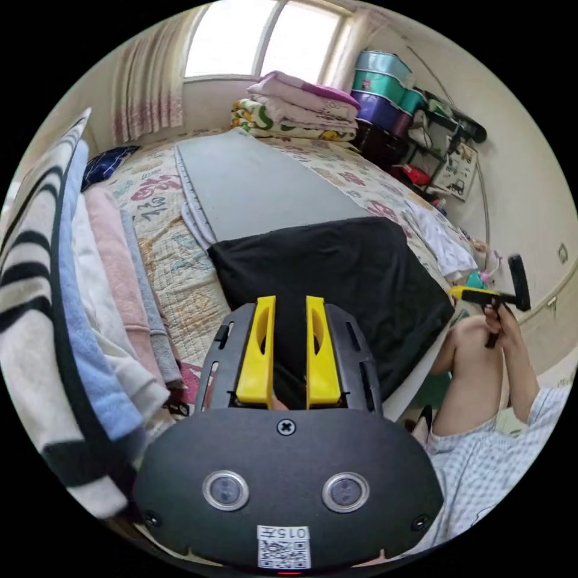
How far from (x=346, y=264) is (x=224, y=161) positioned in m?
0.625

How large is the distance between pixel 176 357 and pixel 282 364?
14.9 cm

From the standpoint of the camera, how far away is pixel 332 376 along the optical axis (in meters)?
0.068

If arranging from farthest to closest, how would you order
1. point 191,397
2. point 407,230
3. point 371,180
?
point 371,180 → point 407,230 → point 191,397

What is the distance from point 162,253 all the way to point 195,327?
0.191 meters

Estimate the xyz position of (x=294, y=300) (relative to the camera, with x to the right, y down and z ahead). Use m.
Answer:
(0.007, 0.009, 0.257)

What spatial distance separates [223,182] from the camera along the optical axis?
42.0 cm

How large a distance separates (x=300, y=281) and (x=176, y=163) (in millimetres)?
798

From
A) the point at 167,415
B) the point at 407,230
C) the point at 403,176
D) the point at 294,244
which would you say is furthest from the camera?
the point at 403,176

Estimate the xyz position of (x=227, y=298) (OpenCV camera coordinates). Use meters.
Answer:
(-0.101, 0.007, 0.261)

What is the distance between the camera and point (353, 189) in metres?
0.596

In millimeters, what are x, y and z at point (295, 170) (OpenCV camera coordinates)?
(22, -484, 553)

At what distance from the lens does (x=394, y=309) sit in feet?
0.967

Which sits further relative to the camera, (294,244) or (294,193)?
(294,193)

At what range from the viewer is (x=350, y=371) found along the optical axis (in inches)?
2.73

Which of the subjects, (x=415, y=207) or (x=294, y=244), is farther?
(x=415, y=207)

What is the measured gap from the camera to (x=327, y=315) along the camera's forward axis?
3.96 inches

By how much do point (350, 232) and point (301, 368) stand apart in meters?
0.302

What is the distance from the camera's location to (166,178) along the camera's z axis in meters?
0.429

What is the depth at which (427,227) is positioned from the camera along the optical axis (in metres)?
0.510

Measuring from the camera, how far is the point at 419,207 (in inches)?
22.00

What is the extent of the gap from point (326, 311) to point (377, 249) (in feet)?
1.107

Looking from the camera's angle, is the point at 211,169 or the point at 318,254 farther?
the point at 211,169
